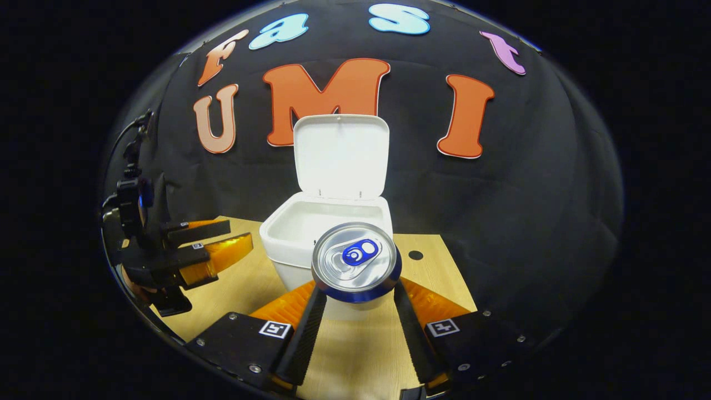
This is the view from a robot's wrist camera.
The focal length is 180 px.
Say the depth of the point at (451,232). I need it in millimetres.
roughly 624 mm
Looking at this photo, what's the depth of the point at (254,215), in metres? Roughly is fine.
roughly 0.67 m
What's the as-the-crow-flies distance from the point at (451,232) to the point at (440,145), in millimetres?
roughly 393 mm
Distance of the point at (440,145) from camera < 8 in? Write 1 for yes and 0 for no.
0
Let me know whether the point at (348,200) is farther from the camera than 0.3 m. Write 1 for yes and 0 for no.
1
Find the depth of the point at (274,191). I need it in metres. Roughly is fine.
roughly 0.57 m
